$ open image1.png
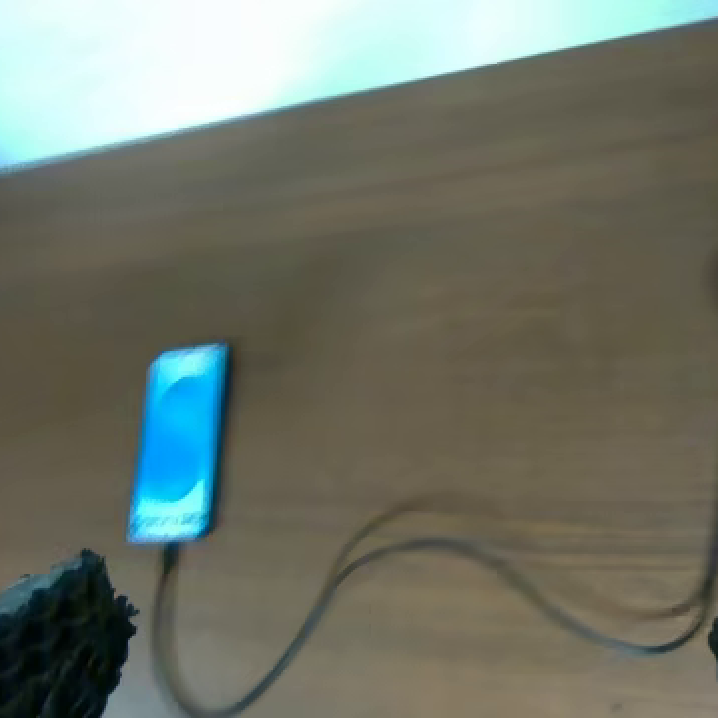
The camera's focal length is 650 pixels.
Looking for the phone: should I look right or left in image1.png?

left

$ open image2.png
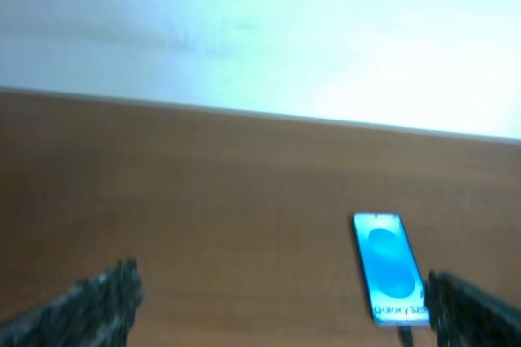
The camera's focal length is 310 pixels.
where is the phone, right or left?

right

